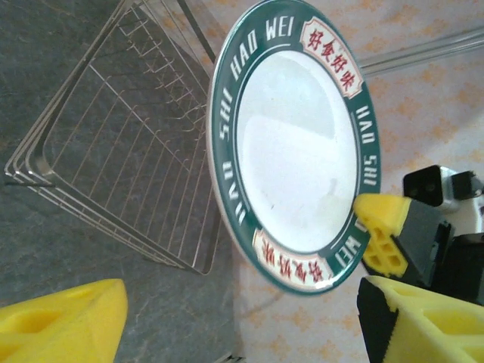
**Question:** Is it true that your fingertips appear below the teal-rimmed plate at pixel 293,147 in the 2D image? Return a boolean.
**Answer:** True

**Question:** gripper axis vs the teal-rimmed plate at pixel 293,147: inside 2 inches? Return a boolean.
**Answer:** True

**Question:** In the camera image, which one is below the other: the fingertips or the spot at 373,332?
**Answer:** The spot at 373,332

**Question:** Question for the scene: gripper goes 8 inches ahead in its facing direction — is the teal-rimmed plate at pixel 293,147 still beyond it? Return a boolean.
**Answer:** False

